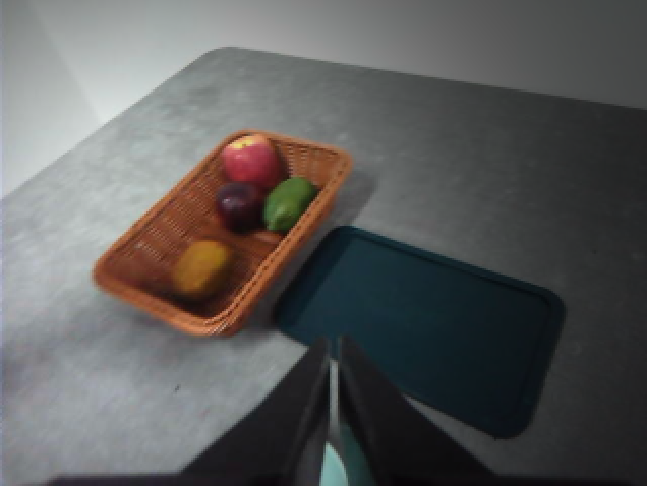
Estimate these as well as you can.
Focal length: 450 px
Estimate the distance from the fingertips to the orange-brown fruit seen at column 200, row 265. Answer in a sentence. I estimate 38.5 cm.
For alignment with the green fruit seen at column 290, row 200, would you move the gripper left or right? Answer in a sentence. Pretty sure it's left.
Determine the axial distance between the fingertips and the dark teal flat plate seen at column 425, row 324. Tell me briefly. About 29.3 cm.
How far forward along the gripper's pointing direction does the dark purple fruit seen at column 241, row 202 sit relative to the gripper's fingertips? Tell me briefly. Around 41.0 cm forward.
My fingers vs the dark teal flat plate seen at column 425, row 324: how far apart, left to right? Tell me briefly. Roughly 9.4 cm right.
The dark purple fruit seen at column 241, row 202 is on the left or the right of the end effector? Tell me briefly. The dark purple fruit seen at column 241, row 202? left.
